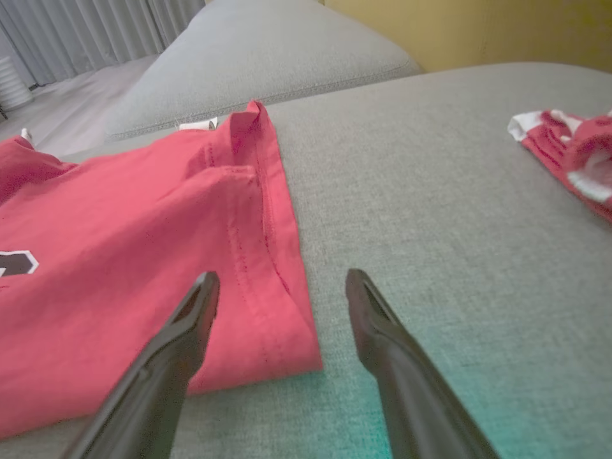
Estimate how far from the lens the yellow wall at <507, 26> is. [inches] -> 17.2 inches.
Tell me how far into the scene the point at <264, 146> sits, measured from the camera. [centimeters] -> 22.0 centimeters.
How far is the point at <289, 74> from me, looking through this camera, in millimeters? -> 504 millimeters.
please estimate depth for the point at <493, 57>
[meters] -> 0.459 meters.
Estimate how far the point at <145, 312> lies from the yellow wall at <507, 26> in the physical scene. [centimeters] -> 54.0 centimeters.
